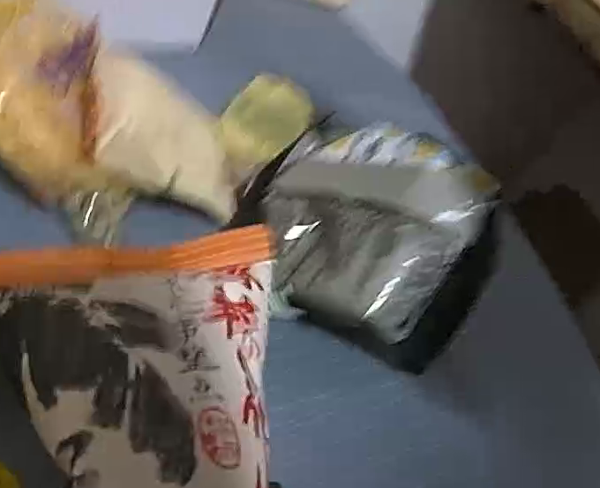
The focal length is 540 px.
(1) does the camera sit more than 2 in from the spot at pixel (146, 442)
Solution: yes
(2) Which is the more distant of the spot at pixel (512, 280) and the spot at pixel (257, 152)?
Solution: the spot at pixel (512, 280)
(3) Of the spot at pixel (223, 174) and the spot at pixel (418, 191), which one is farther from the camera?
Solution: the spot at pixel (223, 174)
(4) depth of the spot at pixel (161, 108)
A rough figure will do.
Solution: 7 in
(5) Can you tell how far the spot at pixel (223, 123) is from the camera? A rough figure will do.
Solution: 9 in
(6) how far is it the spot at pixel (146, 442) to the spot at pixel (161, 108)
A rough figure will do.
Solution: 5 in
